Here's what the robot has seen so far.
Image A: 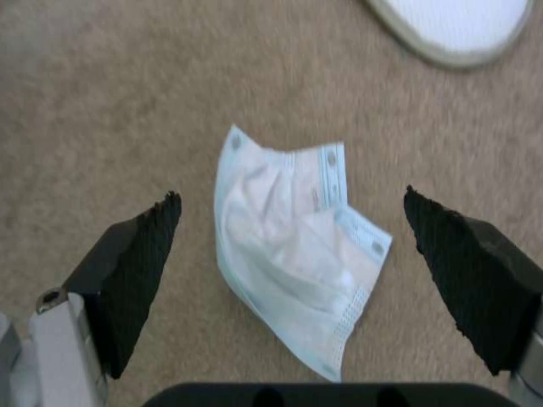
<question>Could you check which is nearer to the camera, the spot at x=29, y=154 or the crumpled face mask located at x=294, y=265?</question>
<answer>The crumpled face mask located at x=294, y=265.</answer>
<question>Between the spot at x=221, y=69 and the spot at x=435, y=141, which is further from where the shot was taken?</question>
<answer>The spot at x=221, y=69.</answer>
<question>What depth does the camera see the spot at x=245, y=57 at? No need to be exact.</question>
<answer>About 26 cm.</answer>
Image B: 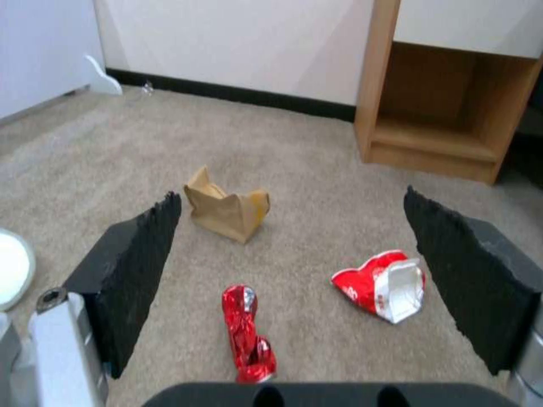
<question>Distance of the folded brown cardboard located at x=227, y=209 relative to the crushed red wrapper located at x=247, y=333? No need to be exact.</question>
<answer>About 22 cm.</answer>
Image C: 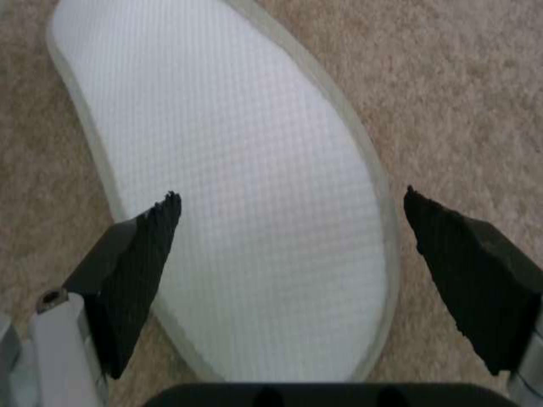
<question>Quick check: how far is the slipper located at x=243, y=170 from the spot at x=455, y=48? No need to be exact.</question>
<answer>About 17 cm.</answer>
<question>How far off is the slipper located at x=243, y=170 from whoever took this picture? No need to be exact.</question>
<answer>About 13 cm.</answer>
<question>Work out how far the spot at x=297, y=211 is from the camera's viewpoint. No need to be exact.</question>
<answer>About 13 cm.</answer>
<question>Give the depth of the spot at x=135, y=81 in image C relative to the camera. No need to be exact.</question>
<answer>About 15 cm.</answer>
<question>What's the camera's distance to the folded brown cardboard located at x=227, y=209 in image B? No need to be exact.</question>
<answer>About 55 cm.</answer>
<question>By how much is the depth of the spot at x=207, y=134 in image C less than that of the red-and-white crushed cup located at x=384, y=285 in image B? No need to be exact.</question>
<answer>31 cm.</answer>
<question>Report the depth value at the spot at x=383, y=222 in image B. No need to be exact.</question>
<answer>About 68 cm.</answer>
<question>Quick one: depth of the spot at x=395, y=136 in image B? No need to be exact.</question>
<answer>About 88 cm.</answer>
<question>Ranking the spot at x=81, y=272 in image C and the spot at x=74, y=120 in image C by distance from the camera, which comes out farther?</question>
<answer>The spot at x=74, y=120 in image C.</answer>
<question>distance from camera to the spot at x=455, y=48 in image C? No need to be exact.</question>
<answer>About 20 cm.</answer>
